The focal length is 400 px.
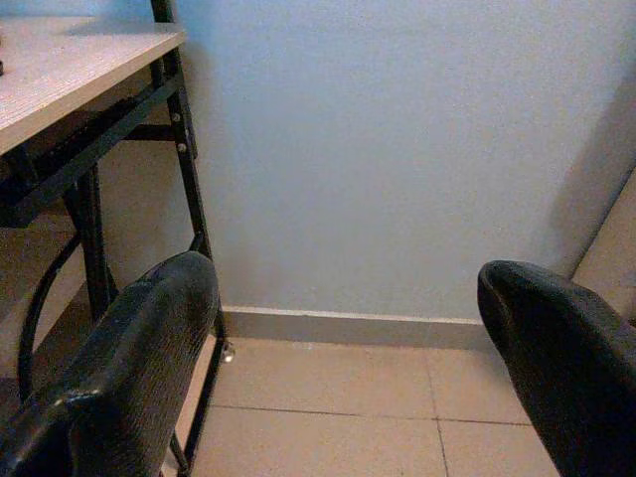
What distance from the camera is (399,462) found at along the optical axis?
32.12 inches

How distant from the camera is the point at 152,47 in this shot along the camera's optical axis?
47.7 centimetres

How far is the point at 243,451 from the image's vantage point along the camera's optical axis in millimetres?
827

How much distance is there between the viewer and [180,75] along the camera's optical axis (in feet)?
1.973

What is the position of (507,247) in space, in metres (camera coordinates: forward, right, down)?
(0.799, 0.374, 0.024)

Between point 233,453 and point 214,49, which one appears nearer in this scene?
point 214,49

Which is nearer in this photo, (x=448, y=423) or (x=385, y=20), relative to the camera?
(x=385, y=20)

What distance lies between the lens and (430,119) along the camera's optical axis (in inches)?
25.82

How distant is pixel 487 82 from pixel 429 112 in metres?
0.093

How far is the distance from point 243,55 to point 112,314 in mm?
623

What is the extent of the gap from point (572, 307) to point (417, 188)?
681 millimetres

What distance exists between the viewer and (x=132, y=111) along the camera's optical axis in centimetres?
48.0

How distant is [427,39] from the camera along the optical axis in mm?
587

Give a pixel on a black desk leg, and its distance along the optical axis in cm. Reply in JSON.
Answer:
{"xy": [189, 169], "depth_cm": 67.8}

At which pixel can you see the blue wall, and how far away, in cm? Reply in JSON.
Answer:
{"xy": [397, 149], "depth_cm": 68.9}

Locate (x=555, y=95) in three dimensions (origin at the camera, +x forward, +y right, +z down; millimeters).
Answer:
(632, 371, -219)

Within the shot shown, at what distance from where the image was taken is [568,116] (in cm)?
65.3

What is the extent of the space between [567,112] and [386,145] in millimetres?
292

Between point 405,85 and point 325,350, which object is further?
point 325,350
